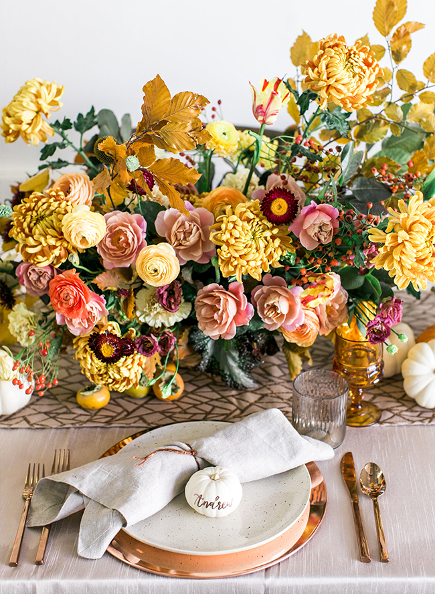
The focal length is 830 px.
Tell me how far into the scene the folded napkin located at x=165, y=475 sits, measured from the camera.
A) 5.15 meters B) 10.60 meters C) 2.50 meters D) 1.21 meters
D
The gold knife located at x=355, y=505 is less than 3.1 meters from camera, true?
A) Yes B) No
A
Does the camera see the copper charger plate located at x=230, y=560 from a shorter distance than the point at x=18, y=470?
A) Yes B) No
A
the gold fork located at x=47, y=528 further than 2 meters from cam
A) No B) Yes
A
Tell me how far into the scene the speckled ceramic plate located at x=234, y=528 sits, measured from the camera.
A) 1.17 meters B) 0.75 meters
A
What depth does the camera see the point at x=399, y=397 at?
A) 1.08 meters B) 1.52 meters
B
